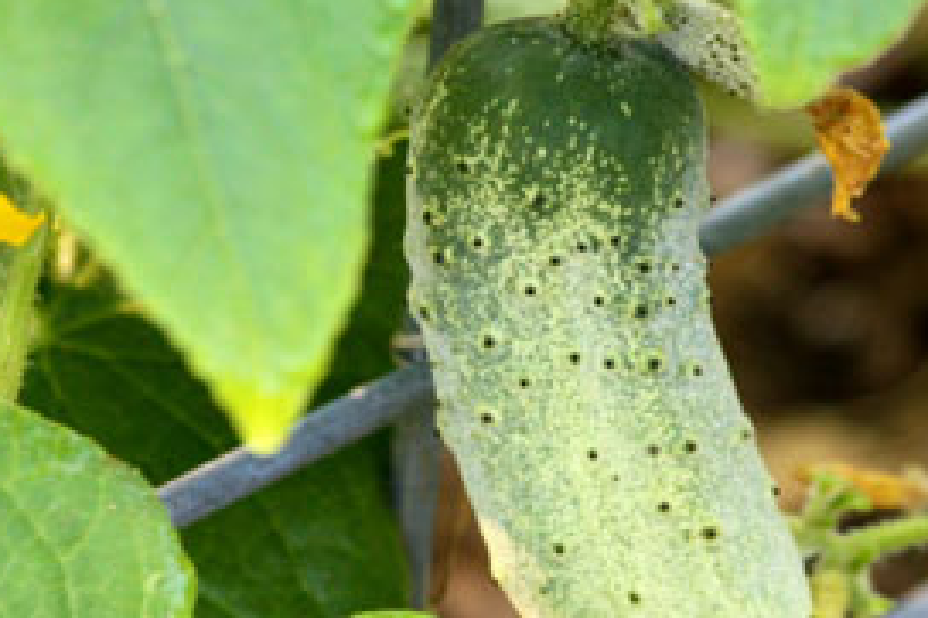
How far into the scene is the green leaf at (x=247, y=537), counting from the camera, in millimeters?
579 millimeters
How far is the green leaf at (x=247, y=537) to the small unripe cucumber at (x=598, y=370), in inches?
3.9 inches
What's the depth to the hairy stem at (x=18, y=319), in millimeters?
527 millimeters
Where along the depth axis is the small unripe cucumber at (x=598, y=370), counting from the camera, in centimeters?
50.5 centimeters
